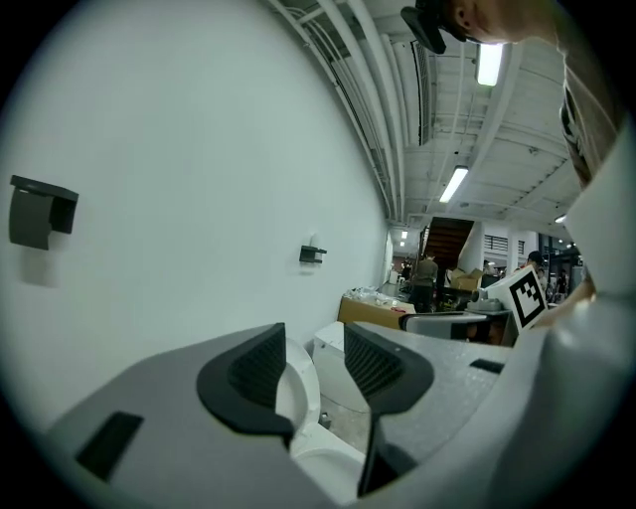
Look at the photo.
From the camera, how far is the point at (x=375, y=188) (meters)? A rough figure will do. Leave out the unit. 2.5
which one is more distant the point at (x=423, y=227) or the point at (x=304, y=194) point at (x=423, y=227)
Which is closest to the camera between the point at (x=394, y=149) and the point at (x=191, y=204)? point at (x=191, y=204)
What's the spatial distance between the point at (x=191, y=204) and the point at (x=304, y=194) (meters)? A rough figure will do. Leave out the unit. 0.6
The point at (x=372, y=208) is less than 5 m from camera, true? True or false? true
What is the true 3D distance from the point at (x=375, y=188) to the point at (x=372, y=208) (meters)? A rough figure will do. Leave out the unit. 0.5
